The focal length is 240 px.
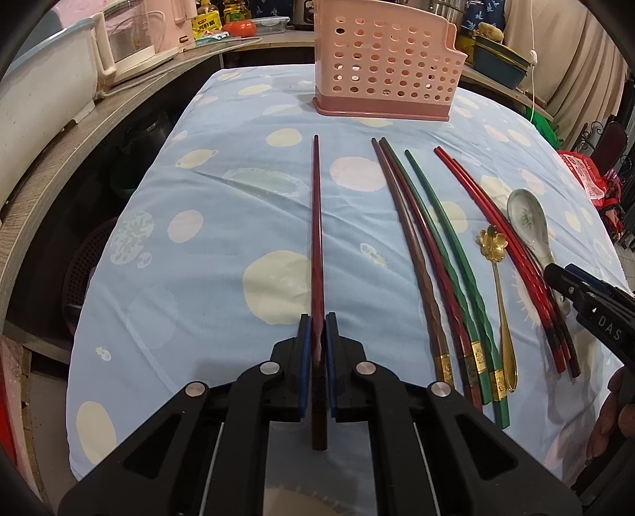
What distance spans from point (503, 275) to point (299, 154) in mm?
195

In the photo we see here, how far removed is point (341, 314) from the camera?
12.9cm

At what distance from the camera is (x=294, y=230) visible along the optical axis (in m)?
0.16

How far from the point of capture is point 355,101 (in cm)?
23.4

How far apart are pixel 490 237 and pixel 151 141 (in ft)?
1.98

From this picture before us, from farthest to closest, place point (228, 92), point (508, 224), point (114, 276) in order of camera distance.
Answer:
point (228, 92), point (508, 224), point (114, 276)

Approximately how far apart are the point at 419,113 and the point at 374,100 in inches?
2.58

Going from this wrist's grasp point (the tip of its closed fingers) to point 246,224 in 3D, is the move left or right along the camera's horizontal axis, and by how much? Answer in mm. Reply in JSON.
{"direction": "left", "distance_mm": 48}

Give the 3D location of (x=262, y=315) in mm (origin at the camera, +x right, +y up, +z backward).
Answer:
(-30, -31, -128)

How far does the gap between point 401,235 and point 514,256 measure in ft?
0.34

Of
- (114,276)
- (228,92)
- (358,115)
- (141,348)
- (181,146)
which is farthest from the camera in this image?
(228,92)

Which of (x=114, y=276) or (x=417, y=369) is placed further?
(x=114, y=276)

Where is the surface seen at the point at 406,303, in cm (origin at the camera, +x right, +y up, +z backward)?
(5.1, -2.6, -13.2)

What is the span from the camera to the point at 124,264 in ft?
0.47

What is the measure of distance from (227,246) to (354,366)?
111 millimetres

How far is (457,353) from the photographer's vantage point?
0.378 ft

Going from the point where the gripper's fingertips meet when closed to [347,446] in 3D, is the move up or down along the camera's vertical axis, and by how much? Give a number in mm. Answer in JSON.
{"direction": "down", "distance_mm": 57}

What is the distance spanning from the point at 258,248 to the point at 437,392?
0.412ft

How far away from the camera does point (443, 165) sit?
0.20 metres

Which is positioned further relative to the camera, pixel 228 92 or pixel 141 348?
pixel 228 92

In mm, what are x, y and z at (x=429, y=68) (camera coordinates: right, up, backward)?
(128, 217, -196)

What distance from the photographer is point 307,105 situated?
261mm

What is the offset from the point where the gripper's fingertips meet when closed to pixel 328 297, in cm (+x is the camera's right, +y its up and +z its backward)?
(0.6, 1.3, -0.3)

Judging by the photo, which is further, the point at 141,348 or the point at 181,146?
the point at 181,146

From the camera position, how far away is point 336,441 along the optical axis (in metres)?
0.09

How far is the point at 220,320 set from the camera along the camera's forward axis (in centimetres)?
12.5

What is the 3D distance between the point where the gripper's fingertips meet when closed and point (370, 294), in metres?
0.03
